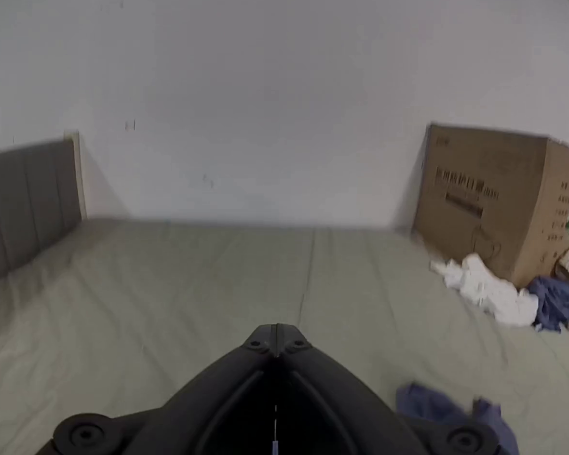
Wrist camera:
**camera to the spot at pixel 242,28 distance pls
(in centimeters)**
about 84.5 centimeters

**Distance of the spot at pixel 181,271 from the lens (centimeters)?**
about 70.7 centimeters

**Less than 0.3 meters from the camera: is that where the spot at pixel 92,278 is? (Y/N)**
N

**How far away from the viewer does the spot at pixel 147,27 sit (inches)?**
about 31.4 inches

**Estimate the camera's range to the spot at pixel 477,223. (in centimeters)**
about 78.0 centimeters

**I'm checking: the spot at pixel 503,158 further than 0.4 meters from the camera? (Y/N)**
Y

